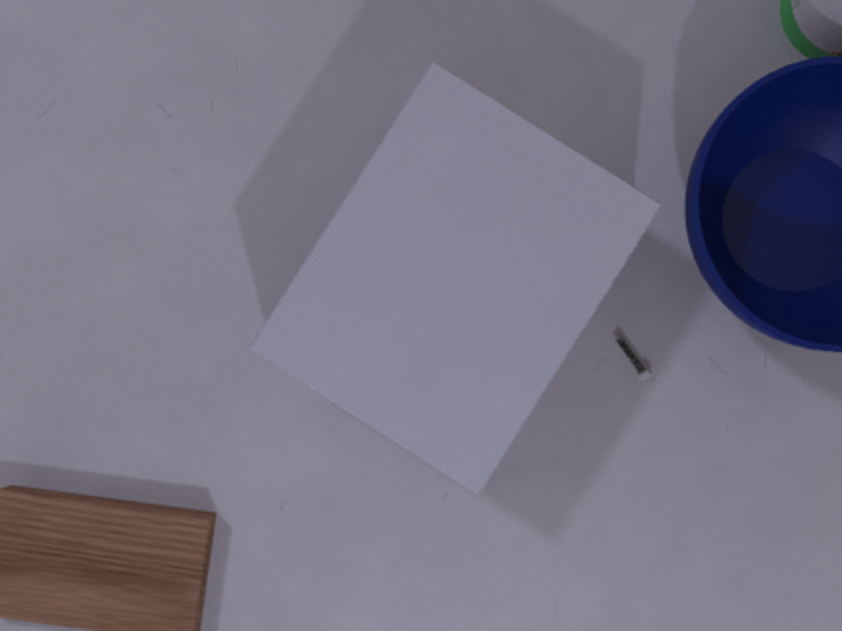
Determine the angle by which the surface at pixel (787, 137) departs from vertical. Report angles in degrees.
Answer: 50 deg
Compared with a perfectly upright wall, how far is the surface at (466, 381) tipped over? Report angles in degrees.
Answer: 90 deg
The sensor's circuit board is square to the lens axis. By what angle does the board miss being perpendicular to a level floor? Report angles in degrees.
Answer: 88 deg
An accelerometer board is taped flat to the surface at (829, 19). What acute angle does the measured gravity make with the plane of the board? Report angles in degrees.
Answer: 0 deg
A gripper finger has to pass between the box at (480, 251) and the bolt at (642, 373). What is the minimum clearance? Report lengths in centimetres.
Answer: 2cm
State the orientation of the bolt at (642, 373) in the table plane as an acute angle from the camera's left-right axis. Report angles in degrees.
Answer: 54 deg
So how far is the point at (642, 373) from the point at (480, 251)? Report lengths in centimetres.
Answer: 11cm
